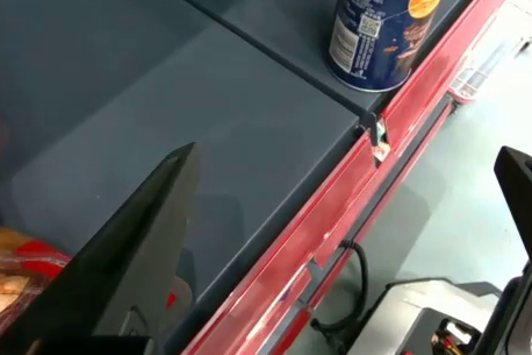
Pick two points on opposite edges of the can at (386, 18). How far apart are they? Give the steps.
Actual size ≈ 6.0 cm
Endpoints: (337, 5), (428, 30)
Apparent size = √((428 − 337)² + (30 − 5)²) = 94 px
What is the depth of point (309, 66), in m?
0.28
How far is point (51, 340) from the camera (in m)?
0.07
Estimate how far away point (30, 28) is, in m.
0.27
